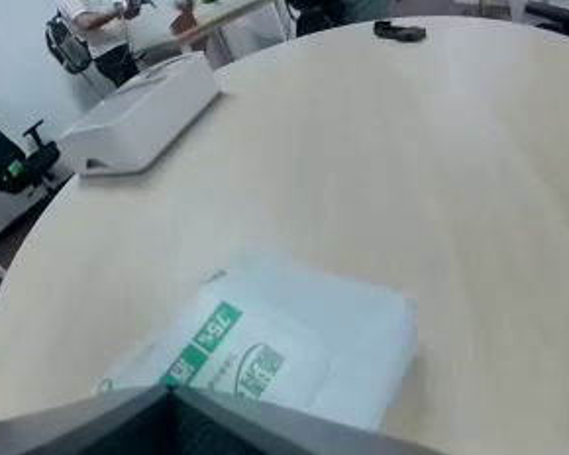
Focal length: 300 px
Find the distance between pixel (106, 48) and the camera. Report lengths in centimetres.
Roughly 149.3 cm.

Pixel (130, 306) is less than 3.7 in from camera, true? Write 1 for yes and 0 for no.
0

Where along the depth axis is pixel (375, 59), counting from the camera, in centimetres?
Roughly 45.3 cm.

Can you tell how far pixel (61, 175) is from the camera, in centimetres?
Roughly 208.8 cm.

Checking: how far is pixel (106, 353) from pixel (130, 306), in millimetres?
Roughly 44 mm.

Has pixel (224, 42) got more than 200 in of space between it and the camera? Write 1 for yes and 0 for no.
0

